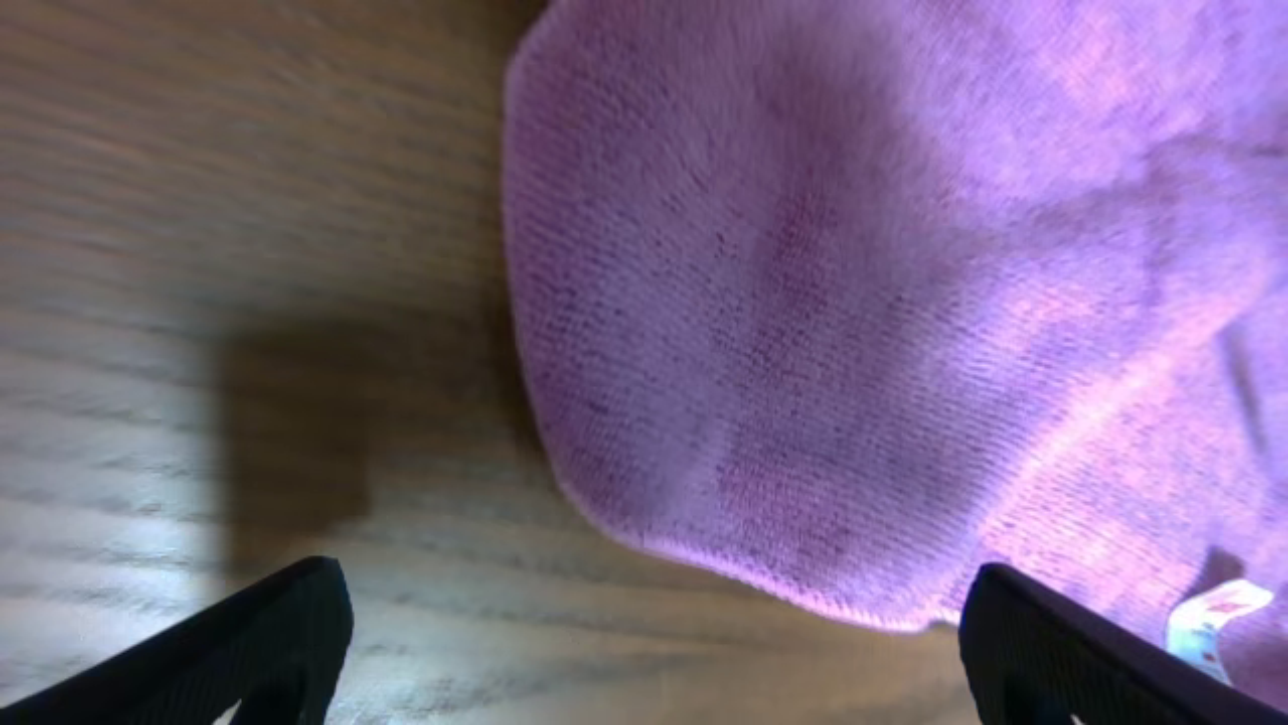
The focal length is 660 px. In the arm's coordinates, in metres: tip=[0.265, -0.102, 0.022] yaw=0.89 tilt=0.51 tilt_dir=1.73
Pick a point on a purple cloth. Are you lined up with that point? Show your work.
Purple cloth: pixel (896, 220)
Spot straight below the gripper: (585, 527)
Offset right in the picture ~ 0.065 m
Offset up in the picture ~ 0.061 m
Picture right, in the arm's axes = (cos(yaw), sin(yaw)) = (cos(0.89), sin(0.89)) = (0.629, 0.777)
Picture up, in the arm's axes = (-sin(yaw), cos(yaw)) = (-0.777, 0.629)
Move = offset right * picture right + offset up * picture up = 0.065 * (0.629, 0.777) + 0.061 * (-0.777, 0.629) = (-0.007, 0.089) m
Target = tip + move = (0.265, -0.102) + (-0.007, 0.089) = (0.258, -0.013) m
Distance to move = sqrt((-0.007)**2 + 0.089**2) = 0.089 m
Lined up (within 0.02 m)? 0.089 >= 0.02, so no
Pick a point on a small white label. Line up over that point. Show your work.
Small white label: pixel (1204, 613)
Spot straight below the gripper: (585, 527)
Offset right in the picture ~ 0.174 m
Offset up in the picture ~ -0.042 m
Picture right, in the arm's axes = (cos(yaw), sin(yaw)) = (cos(0.89), sin(0.89)) = (0.629, 0.777)
Picture up, in the arm's axes = (-sin(yaw), cos(yaw)) = (-0.777, 0.629)
Move = offset right * picture right + offset up * picture up = 0.174 * (0.629, 0.777) + (-0.042) * (-0.777, 0.629) = (0.142, 0.109) m
Target = tip + move = (0.265, -0.102) + (0.142, 0.109) = (0.407, 0.007) m
Distance to move = sqrt(0.142**2 + 0.109**2) = 0.179 m
Lined up before the move (within 0.02 m)? 0.179 >= 0.02, so no
